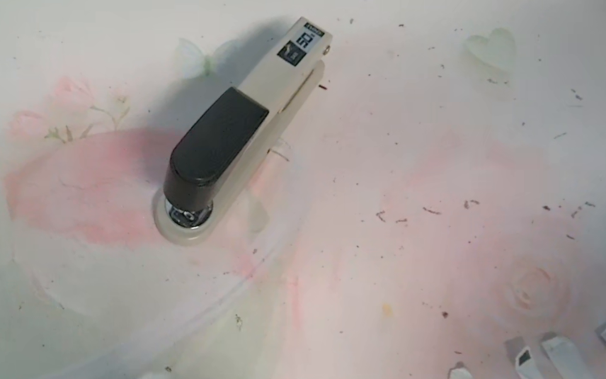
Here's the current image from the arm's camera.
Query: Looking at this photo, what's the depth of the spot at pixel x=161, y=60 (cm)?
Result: About 31.9 cm.
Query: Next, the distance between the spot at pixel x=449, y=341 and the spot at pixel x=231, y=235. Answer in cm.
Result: About 13.1 cm.
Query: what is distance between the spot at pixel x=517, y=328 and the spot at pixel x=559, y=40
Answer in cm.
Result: Close to 19.9 cm.
